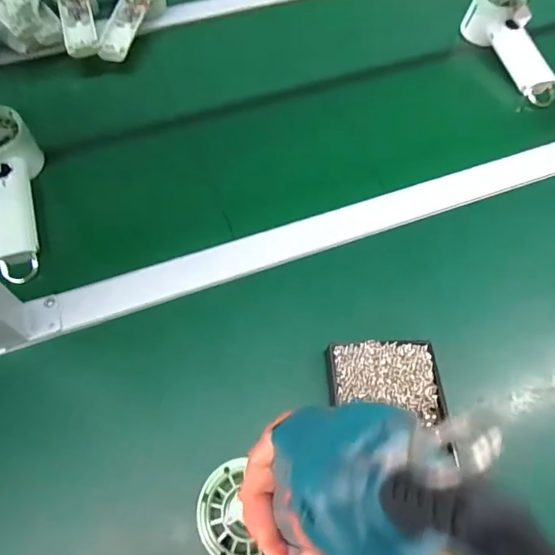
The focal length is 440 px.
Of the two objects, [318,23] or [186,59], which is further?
[318,23]

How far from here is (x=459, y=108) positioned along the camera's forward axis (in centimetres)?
65.9

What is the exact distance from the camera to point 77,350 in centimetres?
38.2

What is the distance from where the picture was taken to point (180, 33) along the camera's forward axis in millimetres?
649

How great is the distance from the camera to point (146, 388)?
1.495 ft

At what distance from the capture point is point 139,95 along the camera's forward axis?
0.604 meters

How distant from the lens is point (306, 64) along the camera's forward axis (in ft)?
2.706

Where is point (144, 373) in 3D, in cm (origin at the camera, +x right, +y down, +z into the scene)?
(-13.7, 9.8, 44.5)

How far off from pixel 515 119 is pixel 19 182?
0.657 meters

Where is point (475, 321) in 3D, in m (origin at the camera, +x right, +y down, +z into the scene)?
(0.215, 0.047, 0.491)

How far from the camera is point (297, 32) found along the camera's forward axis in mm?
813

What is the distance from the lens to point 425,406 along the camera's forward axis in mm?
367

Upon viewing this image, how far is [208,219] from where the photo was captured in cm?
73.5

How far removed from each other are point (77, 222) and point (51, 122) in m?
0.265

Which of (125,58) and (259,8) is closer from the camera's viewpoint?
(125,58)

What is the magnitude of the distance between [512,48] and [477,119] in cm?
9.7

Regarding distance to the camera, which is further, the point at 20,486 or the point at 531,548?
the point at 20,486

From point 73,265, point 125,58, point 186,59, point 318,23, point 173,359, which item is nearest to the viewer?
point 173,359

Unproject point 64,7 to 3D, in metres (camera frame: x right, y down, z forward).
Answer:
(-0.295, -0.374, 0.579)

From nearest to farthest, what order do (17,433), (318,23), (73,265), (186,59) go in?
(17,433), (73,265), (186,59), (318,23)

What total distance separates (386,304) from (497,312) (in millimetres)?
122

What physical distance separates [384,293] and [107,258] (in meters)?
0.368

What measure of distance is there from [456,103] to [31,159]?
1.931ft
